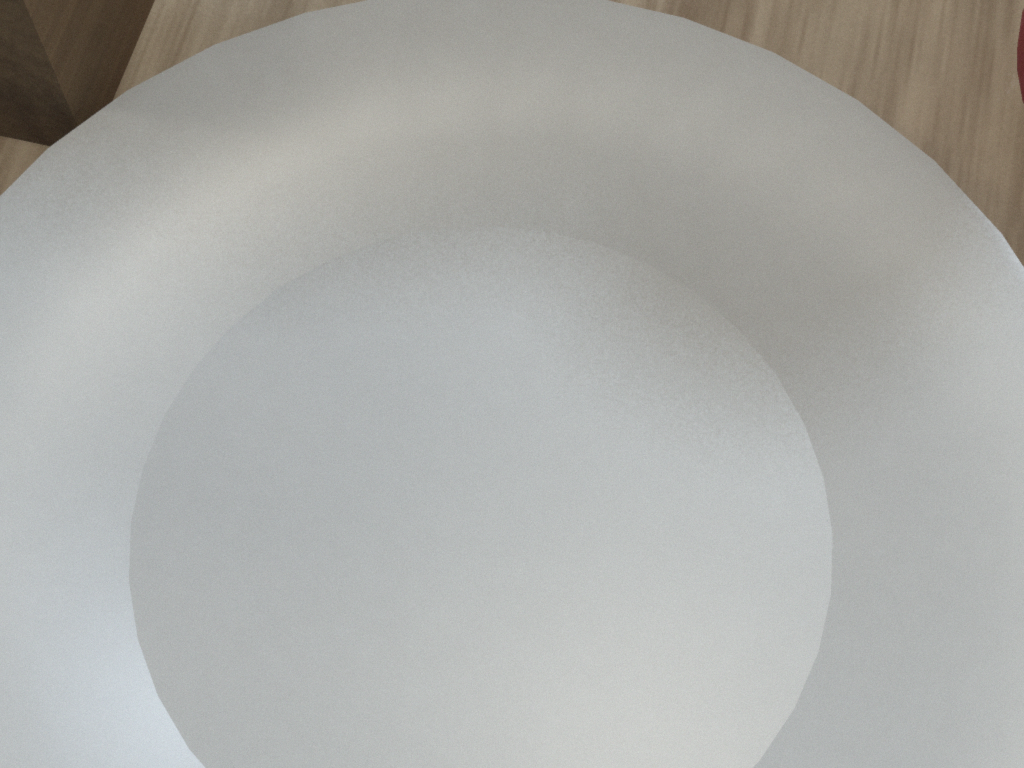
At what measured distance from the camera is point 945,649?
11.03 inches

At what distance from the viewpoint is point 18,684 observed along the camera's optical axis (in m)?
0.278

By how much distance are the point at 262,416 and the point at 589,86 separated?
0.091m

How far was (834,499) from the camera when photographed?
299mm

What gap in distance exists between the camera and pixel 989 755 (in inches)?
10.60

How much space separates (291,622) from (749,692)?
0.080 metres

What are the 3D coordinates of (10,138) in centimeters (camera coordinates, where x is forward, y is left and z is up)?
(33.8, 10.2, 5.0)

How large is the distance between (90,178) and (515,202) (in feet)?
0.267

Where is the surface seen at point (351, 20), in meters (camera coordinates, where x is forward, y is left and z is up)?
(0.329, 0.032, 0.072)

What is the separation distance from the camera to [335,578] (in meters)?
0.293

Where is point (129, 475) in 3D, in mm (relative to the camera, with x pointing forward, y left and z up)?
(301, 70, -17)

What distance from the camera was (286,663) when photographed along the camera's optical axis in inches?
11.29

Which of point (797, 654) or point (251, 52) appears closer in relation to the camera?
point (797, 654)

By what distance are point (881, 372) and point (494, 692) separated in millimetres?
92

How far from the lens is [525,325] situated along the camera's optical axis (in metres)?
0.315

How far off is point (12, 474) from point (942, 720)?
0.545 feet

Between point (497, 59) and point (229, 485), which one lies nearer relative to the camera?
point (229, 485)

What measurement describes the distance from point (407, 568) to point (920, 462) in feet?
0.306

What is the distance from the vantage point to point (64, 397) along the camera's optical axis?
0.302 metres

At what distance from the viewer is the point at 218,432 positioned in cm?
30.6
